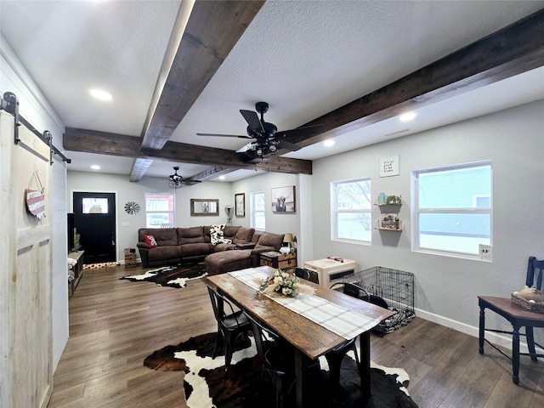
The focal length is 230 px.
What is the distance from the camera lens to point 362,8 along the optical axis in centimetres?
122

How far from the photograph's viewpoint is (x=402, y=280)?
341 centimetres

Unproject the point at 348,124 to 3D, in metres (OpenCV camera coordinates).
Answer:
(0.77, -0.80, 2.34)

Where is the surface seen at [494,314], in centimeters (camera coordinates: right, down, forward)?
(248, 124, 258)

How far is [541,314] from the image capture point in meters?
2.02

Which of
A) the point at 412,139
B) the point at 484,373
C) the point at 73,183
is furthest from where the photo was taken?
the point at 73,183

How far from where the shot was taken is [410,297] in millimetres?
3303

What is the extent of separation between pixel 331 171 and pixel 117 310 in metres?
4.32

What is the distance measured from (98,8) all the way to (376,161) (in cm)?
364

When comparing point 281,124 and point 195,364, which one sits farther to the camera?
point 281,124

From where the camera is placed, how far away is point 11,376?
1.24m

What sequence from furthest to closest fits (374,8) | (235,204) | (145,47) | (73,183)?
(235,204) → (73,183) → (145,47) → (374,8)

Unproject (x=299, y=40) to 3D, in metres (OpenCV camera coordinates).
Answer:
(0.17, -1.02, 1.44)

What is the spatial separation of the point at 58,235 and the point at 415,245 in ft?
14.5

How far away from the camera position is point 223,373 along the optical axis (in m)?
2.14

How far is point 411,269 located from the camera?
3293mm

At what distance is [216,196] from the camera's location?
847 centimetres

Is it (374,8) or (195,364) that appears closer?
(374,8)

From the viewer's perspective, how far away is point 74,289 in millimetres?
4359

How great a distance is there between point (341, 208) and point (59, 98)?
165 inches

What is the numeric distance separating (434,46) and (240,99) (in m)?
1.53

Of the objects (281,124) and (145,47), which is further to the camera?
(281,124)

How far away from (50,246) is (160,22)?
2.03 metres
